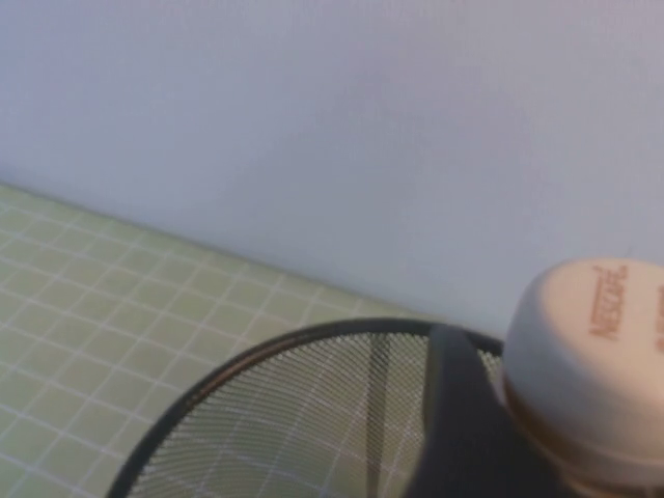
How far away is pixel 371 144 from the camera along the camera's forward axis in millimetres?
575

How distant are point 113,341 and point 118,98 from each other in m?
0.27

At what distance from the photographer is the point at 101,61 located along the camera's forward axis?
65.9 cm

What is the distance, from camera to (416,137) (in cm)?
54.9

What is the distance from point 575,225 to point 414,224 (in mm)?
148

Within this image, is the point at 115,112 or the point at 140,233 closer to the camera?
the point at 115,112

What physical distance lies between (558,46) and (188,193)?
0.44 metres

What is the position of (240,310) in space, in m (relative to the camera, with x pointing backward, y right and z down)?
(-0.739, -0.105, 0.057)

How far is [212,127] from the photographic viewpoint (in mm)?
649

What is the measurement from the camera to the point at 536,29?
1.472 ft

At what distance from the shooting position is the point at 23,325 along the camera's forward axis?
0.73m

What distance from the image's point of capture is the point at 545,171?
1.695ft

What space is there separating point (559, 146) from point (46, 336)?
572mm

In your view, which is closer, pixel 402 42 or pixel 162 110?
pixel 402 42

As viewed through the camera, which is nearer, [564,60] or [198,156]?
[564,60]

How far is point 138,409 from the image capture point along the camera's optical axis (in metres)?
0.64

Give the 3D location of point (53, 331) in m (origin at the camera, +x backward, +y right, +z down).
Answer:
(-0.720, -0.314, 0.078)

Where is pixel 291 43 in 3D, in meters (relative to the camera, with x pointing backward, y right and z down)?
(-0.542, -0.033, -0.188)

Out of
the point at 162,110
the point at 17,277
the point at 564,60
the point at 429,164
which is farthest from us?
the point at 17,277

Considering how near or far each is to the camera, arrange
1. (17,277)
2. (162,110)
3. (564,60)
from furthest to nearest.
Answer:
(17,277) → (162,110) → (564,60)

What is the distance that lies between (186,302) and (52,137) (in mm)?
266

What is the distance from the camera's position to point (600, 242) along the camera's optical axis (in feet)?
1.76

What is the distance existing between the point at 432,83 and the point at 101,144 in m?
0.43
